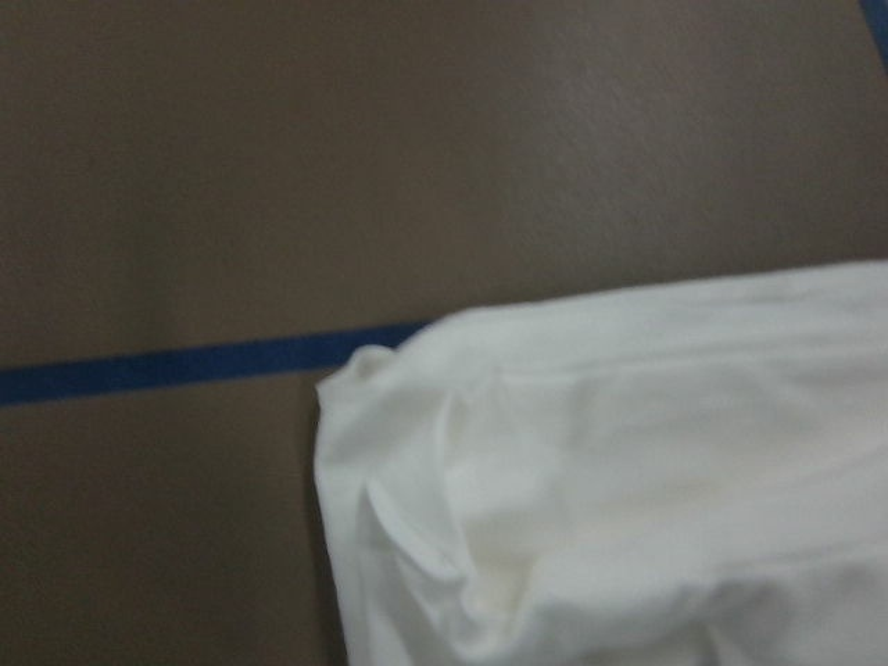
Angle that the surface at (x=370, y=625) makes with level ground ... 5°
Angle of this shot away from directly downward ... 16°
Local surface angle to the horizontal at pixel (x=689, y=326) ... 22°
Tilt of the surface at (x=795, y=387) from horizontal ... 20°
